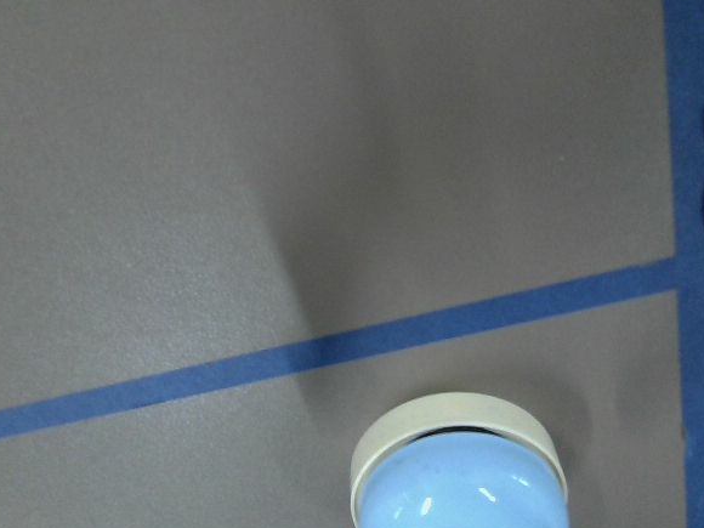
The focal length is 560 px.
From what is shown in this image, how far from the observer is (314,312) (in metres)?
0.171

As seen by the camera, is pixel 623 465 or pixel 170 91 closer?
pixel 170 91

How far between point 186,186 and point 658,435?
168 millimetres

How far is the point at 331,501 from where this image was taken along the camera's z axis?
199 millimetres

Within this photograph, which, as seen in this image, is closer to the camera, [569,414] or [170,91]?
[170,91]

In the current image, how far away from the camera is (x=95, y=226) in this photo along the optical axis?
0.166m

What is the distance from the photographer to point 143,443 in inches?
7.54

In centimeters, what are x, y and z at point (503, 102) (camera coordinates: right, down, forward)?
(4.0, -4.2, 14.8)

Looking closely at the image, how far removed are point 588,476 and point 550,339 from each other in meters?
0.056

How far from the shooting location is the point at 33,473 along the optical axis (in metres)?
0.197

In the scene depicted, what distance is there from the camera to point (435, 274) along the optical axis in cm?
16.5

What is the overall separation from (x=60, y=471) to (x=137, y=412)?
41 mm

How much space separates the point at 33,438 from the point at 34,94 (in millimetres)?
115

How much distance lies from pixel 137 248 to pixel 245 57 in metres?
0.064

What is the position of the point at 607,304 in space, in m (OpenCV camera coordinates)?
(0.076, 0.012, 0.166)

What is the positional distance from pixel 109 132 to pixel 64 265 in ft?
0.144

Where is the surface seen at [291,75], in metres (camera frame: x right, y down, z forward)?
(-0.016, -0.049, 0.149)

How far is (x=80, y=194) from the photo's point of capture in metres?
0.163

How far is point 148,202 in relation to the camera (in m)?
0.163

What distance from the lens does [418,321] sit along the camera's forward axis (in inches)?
6.68

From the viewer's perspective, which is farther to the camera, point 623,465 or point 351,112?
point 623,465
